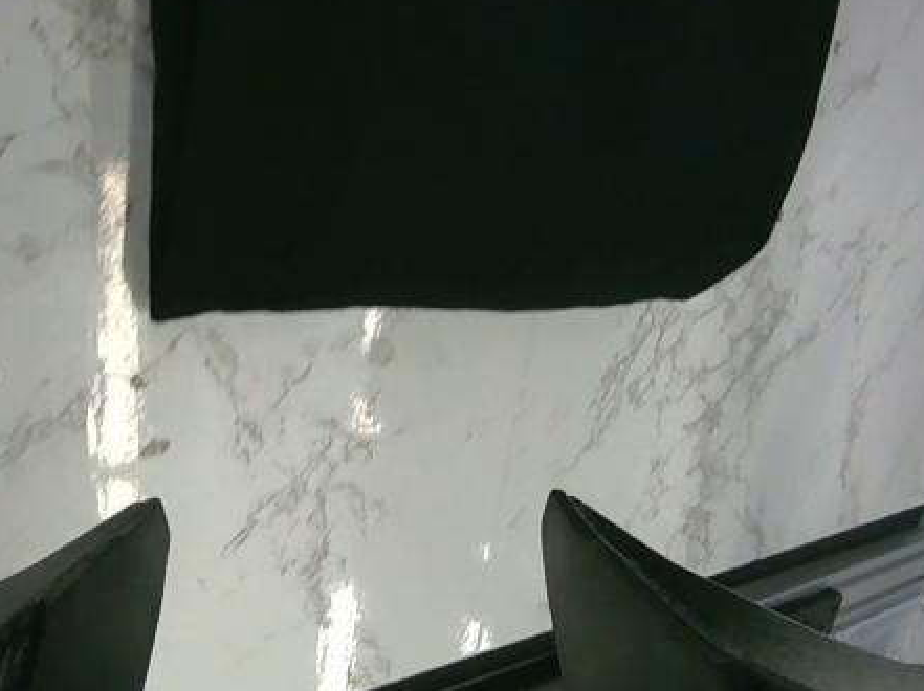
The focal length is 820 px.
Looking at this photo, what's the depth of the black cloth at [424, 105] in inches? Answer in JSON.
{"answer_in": 10.9}
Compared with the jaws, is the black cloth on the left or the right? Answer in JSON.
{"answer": "right"}
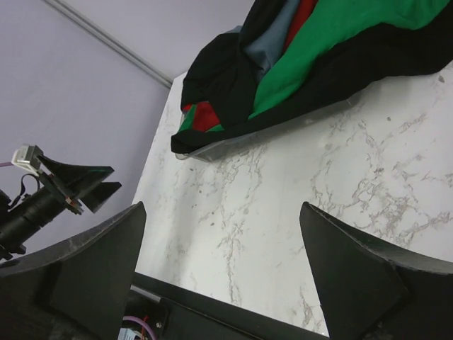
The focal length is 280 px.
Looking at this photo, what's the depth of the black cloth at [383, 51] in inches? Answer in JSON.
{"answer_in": 14.5}
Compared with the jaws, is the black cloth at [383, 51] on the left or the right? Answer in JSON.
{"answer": "right"}
